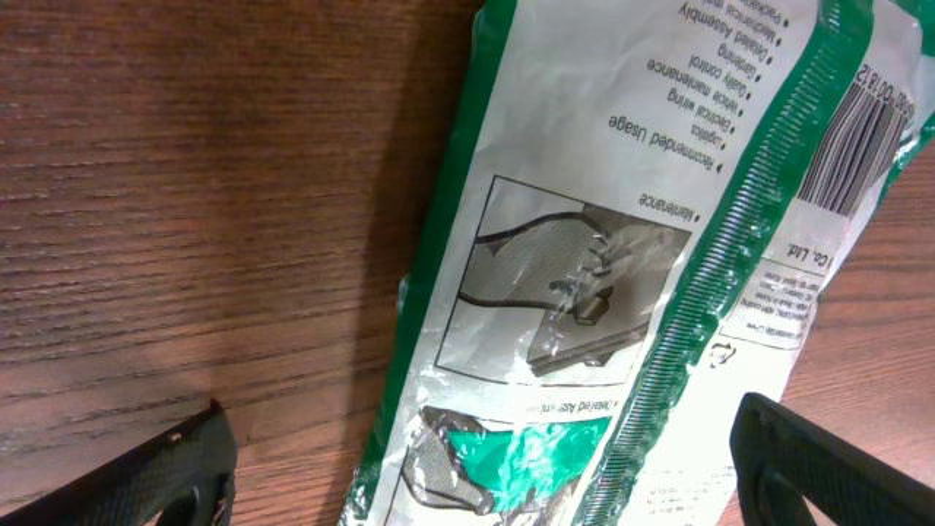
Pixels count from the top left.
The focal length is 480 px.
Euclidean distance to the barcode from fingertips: 112 mm.
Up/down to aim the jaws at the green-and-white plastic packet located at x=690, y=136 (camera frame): Up.
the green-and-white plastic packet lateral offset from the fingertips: 44 mm to the right.
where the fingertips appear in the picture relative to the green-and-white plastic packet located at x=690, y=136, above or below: Below.
